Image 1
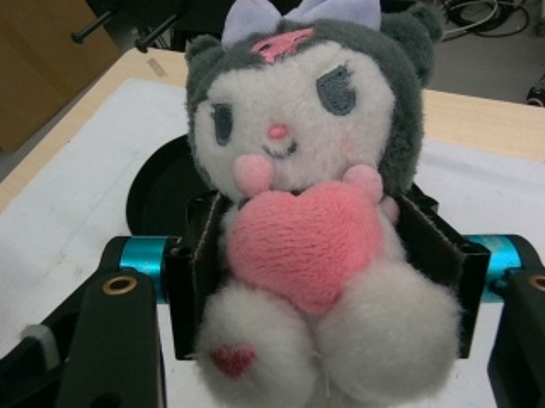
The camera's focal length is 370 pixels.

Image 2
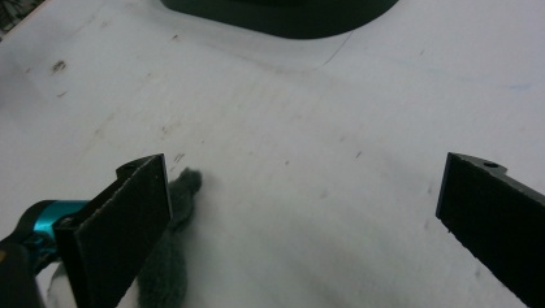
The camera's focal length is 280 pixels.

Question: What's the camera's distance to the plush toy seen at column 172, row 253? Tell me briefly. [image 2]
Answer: 17.3cm or so.

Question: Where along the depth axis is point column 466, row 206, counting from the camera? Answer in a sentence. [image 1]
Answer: I'd estimate 30.8cm.

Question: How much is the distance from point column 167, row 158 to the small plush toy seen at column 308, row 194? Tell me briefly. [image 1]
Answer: Looks like 36.3cm.

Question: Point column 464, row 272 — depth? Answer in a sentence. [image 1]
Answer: I'd estimate 7.3cm.

